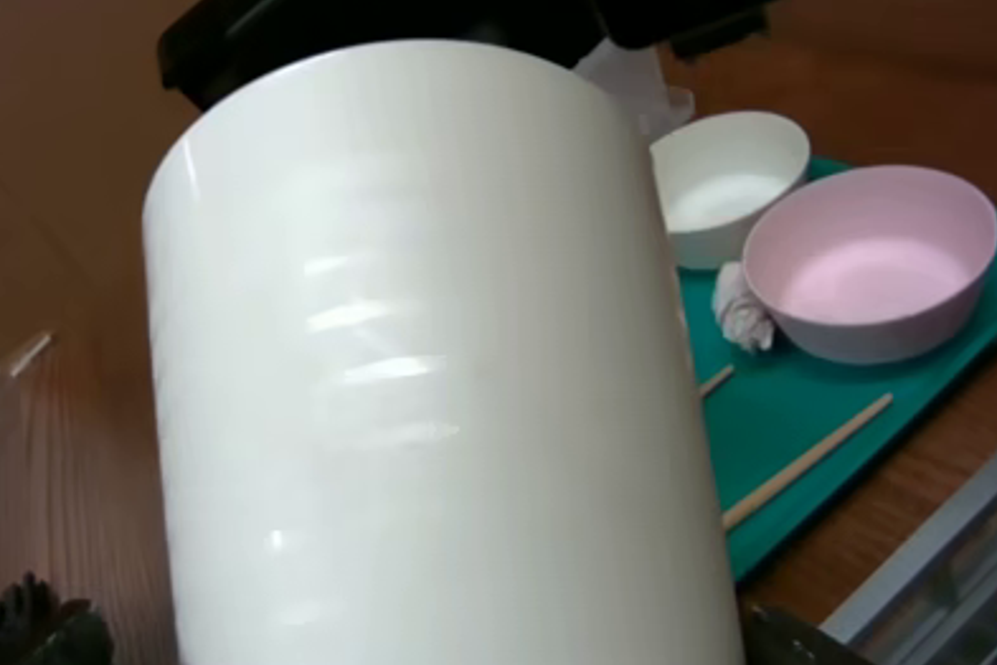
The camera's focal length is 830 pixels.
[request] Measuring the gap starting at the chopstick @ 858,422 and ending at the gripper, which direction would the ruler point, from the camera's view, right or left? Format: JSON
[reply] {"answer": "left"}
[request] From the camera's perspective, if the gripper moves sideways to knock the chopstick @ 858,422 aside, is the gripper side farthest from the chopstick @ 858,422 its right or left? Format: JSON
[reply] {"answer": "left"}
